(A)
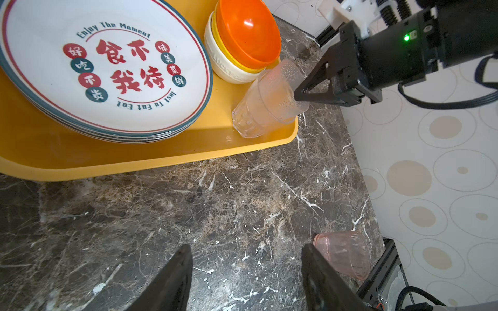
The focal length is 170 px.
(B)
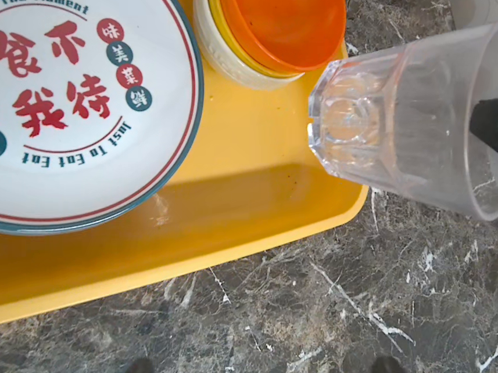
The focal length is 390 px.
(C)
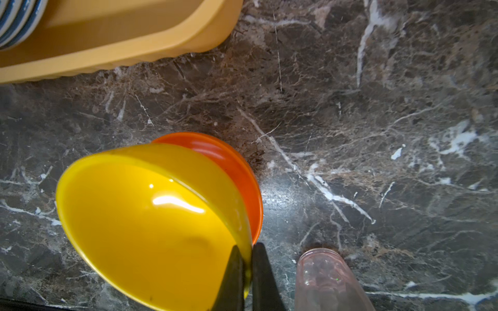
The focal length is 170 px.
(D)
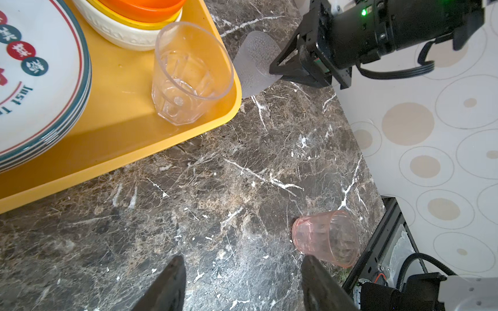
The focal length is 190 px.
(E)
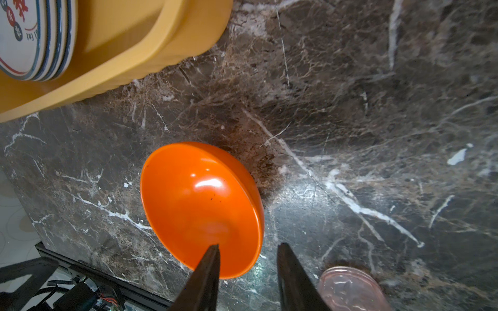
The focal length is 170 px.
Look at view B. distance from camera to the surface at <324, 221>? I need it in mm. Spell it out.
three hundred six millimetres
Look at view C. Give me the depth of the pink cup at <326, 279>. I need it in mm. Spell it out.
one hundred fifty-eight millimetres
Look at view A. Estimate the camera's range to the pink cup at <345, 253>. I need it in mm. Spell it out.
two hundred ninety-nine millimetres
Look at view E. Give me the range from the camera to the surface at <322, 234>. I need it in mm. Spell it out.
one hundred sixty-two millimetres
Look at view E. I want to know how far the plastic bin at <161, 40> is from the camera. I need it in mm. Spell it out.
eighty-three millimetres
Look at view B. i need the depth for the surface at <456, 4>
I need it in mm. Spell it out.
six hundred eighty-five millimetres
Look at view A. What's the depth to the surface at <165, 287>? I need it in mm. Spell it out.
sixty-six millimetres
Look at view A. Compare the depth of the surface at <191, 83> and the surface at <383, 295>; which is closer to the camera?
the surface at <191, 83>
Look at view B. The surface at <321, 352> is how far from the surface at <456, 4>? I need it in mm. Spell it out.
six hundred thirty-six millimetres
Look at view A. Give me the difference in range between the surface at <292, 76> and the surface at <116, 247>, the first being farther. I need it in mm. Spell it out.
seventy millimetres
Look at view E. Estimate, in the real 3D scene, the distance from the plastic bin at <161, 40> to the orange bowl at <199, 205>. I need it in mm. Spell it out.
one hundred thirty-three millimetres
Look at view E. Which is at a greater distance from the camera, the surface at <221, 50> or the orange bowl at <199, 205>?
the orange bowl at <199, 205>
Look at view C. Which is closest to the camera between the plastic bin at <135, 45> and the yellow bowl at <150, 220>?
the plastic bin
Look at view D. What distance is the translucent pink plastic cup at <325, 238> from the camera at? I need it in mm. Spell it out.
two hundred eighty millimetres
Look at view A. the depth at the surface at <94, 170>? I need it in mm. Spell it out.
one hundred thirty-seven millimetres
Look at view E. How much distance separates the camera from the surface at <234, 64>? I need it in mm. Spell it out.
one hundred forty-six millimetres
